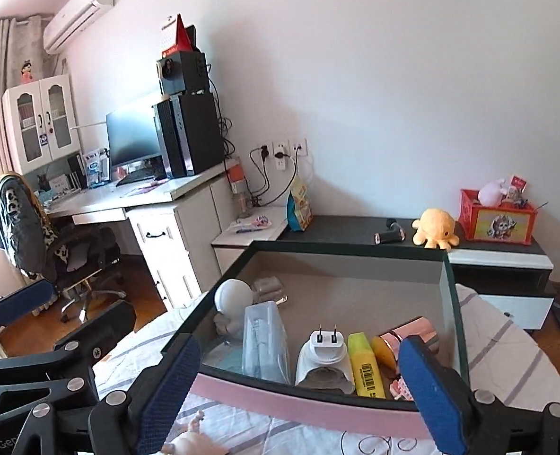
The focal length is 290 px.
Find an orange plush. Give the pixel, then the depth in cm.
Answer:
(436, 227), 100.1 cm

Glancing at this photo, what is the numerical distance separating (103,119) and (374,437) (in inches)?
90.90

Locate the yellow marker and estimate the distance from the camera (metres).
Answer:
(367, 364), 0.246 metres

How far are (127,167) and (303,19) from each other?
140.9 centimetres

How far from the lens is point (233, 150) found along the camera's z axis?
1.50 meters

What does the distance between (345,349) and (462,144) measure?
48.33 inches

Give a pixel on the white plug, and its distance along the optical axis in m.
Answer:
(325, 359), 0.229 m

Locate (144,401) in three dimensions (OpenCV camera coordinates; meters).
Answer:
(-0.039, 0.047, 0.065)

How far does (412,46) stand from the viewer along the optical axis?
99.5cm

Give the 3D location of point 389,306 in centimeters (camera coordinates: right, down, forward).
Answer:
(13.9, 9.8, 34.0)

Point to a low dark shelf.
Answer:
[341,227]

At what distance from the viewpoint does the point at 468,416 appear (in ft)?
0.18

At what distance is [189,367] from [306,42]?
4.592 ft

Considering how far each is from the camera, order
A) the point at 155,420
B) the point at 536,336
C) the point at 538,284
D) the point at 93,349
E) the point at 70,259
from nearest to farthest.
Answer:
the point at 155,420 < the point at 93,349 < the point at 538,284 < the point at 536,336 < the point at 70,259

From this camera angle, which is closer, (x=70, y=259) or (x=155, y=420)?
(x=155, y=420)

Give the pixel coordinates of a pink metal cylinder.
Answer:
(412, 328)

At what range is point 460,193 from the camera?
116.8cm

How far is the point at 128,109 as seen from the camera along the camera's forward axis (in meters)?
1.43

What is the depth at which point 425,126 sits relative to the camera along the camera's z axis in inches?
44.13

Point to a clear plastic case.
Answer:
[263,340]

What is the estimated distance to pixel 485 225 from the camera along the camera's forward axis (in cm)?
98.6

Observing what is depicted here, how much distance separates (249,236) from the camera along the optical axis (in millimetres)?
1274

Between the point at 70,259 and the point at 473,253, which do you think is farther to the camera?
the point at 70,259
